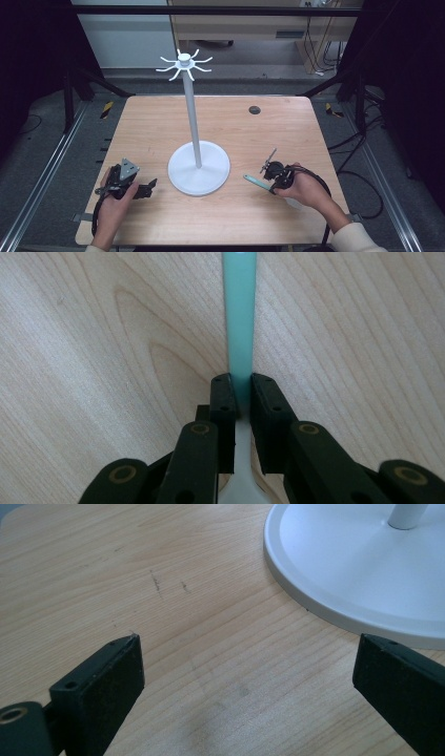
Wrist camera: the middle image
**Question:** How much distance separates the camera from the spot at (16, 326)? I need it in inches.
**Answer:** Approximately 4.2 inches

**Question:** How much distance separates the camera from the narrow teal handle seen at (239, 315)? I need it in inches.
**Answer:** Approximately 3.4 inches

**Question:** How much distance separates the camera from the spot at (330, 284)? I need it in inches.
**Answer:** Approximately 4.0 inches

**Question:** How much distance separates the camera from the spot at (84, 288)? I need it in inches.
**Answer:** Approximately 4.0 inches

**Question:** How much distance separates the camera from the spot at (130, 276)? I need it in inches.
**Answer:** Approximately 4.0 inches

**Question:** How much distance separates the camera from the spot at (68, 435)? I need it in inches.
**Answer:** Approximately 4.5 inches

